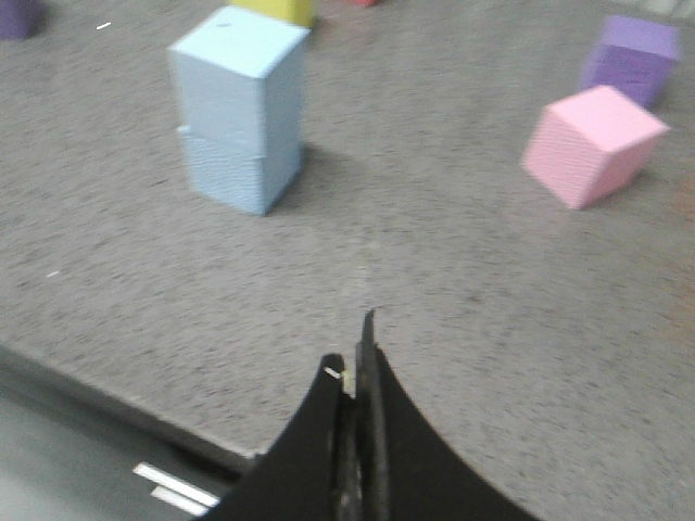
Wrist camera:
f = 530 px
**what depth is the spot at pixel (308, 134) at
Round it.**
About 46 centimetres

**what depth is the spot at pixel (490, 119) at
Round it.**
About 48 centimetres

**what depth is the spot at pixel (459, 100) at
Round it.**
About 50 centimetres

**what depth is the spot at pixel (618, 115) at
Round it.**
About 40 centimetres

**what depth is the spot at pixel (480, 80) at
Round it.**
About 52 centimetres

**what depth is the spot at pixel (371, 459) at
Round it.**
About 8 centimetres

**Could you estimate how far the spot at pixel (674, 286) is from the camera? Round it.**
About 38 centimetres

